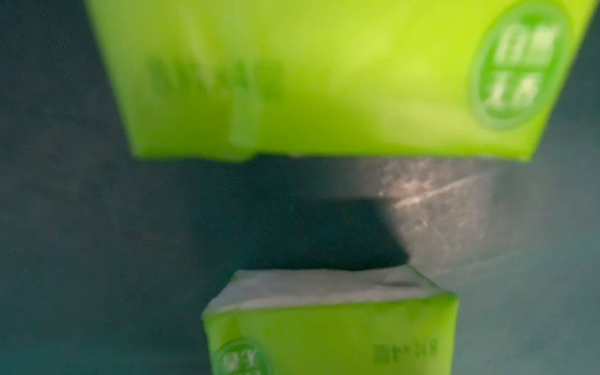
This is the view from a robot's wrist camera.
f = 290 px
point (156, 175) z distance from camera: 6.7 centimetres
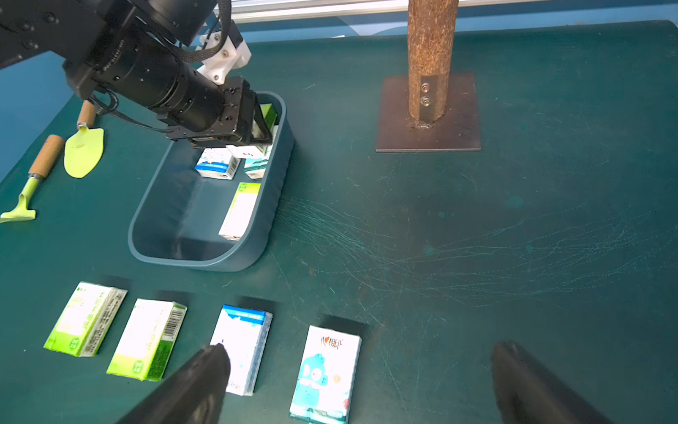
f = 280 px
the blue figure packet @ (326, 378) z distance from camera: 27.9 centimetres
